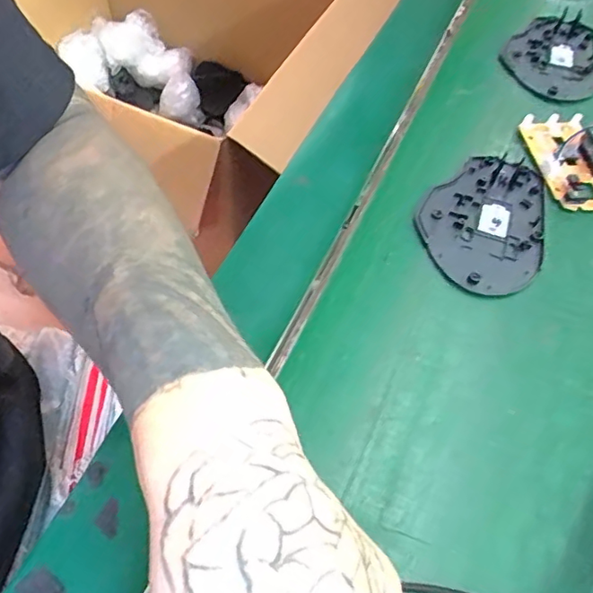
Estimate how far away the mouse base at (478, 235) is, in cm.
34.5
